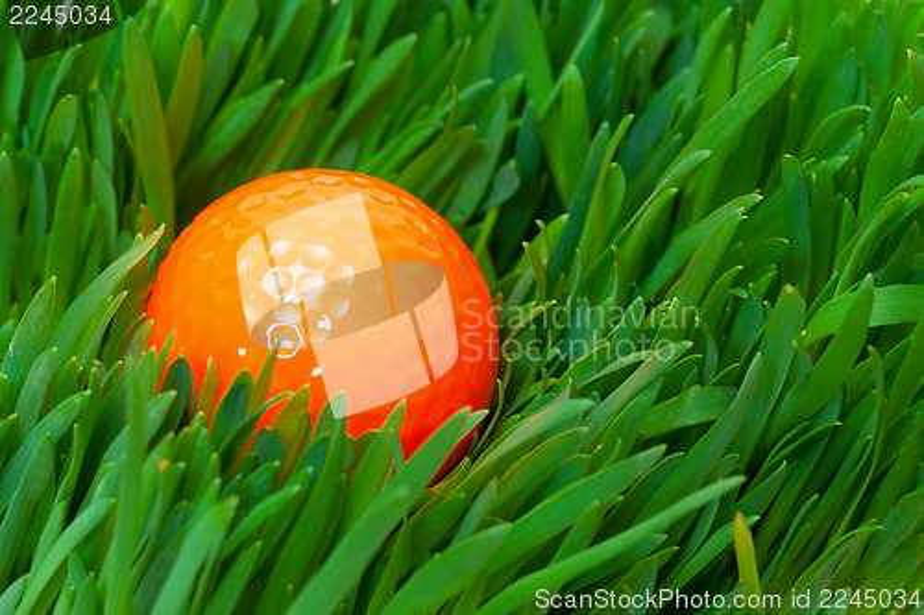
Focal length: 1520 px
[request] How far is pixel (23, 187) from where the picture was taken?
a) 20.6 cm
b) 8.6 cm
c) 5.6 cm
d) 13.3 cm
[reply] a
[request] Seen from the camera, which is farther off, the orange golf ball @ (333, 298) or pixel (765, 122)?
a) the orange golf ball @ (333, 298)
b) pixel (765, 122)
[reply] b
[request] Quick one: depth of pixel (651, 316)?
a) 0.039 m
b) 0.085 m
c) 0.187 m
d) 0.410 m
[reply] c
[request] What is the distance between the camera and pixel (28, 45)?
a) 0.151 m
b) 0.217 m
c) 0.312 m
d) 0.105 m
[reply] b
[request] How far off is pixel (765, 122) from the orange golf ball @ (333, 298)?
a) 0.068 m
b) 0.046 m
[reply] a
